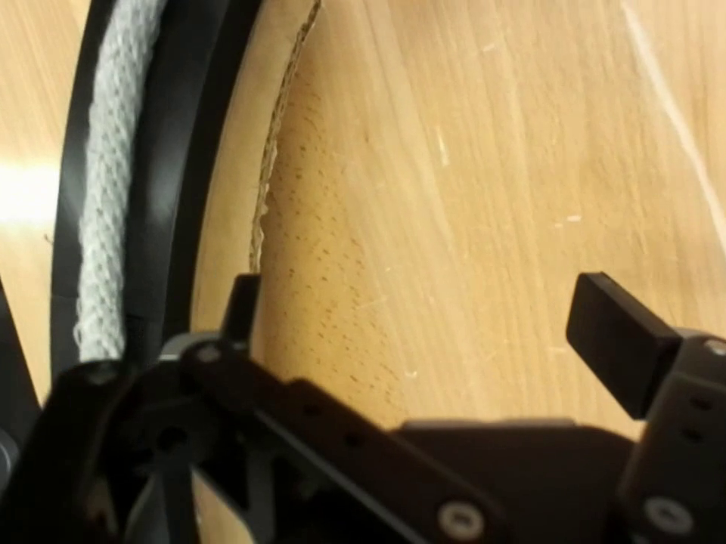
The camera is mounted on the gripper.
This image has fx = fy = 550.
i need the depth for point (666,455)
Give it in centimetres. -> That's 8.0 cm.
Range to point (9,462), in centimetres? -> Close to 108.0 cm.
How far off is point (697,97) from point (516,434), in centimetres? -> Best guess: 18.5 cm.
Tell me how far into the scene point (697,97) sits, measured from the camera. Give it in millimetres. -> Around 218 mm.
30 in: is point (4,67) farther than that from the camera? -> no
